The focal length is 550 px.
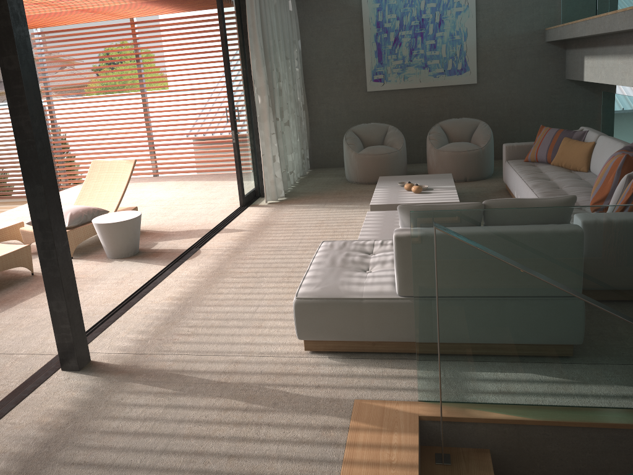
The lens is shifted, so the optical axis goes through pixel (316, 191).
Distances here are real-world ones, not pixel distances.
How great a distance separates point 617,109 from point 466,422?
6.54m

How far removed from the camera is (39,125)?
303cm

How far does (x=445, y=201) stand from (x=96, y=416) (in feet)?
12.4

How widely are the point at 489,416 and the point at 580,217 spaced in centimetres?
102

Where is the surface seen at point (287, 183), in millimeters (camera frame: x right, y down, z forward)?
(-415, -119, 7890)

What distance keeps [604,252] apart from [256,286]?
106 inches

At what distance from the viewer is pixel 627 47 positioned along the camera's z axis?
5805 millimetres

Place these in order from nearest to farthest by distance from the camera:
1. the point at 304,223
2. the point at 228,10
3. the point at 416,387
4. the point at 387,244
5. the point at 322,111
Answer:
the point at 416,387 → the point at 387,244 → the point at 304,223 → the point at 228,10 → the point at 322,111

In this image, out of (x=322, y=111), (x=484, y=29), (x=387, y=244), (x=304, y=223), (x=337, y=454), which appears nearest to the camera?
(x=337, y=454)

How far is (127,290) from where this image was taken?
4558 millimetres

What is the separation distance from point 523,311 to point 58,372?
8.81ft

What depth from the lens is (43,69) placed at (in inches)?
392

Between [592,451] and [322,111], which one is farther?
[322,111]

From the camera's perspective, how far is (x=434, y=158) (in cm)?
755

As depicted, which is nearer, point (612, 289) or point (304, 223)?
point (612, 289)

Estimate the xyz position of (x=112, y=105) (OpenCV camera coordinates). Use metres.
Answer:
(-3.68, -1.55, 9.84)

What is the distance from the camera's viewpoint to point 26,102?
2939 mm

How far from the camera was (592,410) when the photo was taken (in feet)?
8.35

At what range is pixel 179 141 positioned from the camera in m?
15.7

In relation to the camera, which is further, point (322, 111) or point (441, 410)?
point (322, 111)

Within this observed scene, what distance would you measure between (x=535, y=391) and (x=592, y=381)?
0.26m

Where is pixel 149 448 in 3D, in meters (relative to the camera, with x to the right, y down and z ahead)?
(-0.77, 1.19, 2.54)

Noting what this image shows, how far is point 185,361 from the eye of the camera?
330cm
